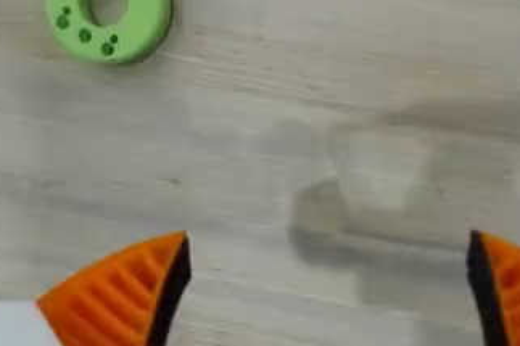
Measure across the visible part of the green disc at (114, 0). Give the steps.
Physical size ≈ 9.2 cm
Edges: (45, 0), (171, 0)
Size in pixels = 171 − 45 = 126 px
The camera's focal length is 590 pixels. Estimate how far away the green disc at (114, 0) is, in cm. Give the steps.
Depth = focal length × physical size ÷ size in pixels = 590 × 9.2 ÷ 126 = 43.1 cm
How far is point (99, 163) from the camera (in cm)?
46.3
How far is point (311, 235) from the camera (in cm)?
45.8
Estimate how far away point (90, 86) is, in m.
0.455
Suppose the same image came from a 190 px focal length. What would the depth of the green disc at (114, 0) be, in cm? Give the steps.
Depth = focal length × physical size ÷ size in pixels = 190 × 9.2 ÷ 126 = 13.9 cm
